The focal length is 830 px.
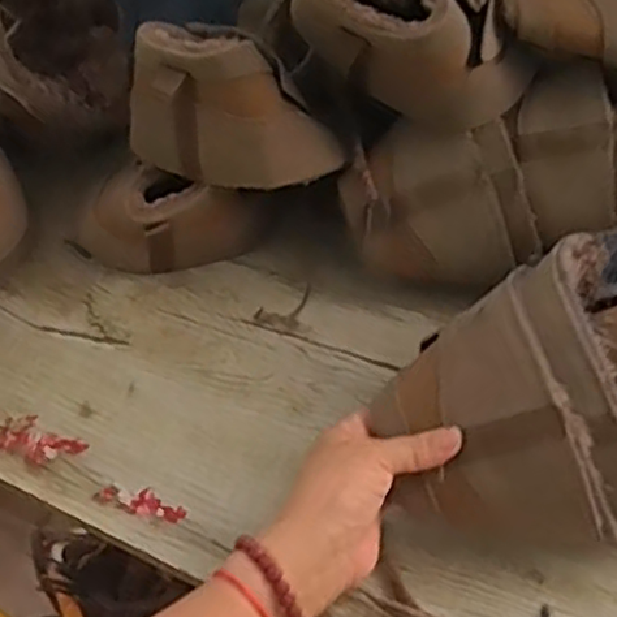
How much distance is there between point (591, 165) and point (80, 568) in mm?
665

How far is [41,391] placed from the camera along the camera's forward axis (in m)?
0.64

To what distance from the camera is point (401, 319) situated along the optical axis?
68.1cm

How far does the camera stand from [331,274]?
2.372 feet

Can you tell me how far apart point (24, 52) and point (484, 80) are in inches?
16.10

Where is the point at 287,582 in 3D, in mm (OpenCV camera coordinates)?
(-11, 142, 428)

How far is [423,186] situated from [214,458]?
0.26m

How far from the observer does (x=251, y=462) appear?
599mm

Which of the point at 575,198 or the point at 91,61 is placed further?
the point at 91,61

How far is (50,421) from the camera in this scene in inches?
24.61

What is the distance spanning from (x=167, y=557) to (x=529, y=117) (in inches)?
16.64

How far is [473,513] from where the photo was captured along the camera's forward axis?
51.7 cm

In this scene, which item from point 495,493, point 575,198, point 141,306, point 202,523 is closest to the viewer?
point 495,493

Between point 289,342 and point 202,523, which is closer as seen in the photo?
point 202,523

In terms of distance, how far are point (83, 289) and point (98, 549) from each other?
1.151 feet

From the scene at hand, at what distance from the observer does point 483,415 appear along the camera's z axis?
48.6 centimetres

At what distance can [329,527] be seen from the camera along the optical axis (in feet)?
1.46

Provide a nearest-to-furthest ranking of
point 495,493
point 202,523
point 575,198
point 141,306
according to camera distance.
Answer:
point 495,493 → point 202,523 → point 575,198 → point 141,306

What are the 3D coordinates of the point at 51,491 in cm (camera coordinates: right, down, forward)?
(-18.5, 13.2, 58.1)

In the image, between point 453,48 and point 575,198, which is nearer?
point 453,48

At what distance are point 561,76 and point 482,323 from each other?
26.5 cm

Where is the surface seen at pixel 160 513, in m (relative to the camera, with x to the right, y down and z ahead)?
(-0.104, 0.144, 0.571)

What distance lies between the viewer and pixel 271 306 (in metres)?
0.70
